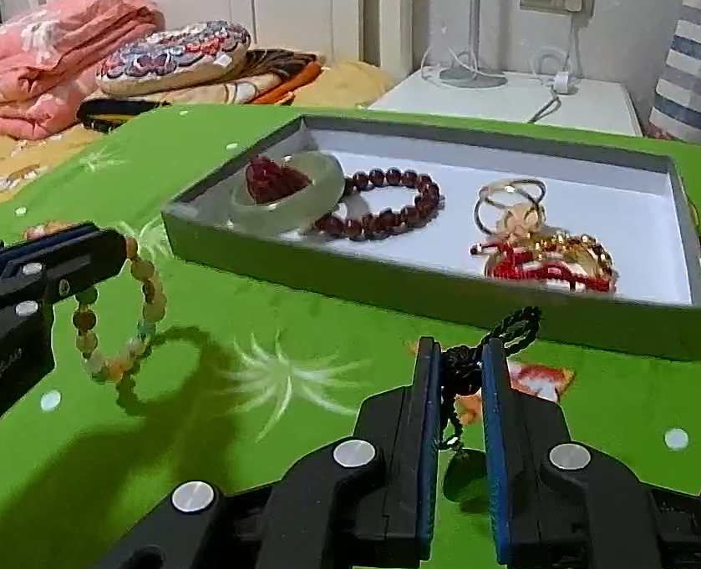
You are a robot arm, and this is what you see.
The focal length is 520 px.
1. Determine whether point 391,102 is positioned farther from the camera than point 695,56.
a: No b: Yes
b
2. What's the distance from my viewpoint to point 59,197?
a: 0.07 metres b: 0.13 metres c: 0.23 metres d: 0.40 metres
d
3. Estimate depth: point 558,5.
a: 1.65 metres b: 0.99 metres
b
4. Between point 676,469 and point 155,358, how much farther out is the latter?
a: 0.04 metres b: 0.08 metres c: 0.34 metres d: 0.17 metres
b
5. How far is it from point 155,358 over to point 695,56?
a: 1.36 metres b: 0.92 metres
b
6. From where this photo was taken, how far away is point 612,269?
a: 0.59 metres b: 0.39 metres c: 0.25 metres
c
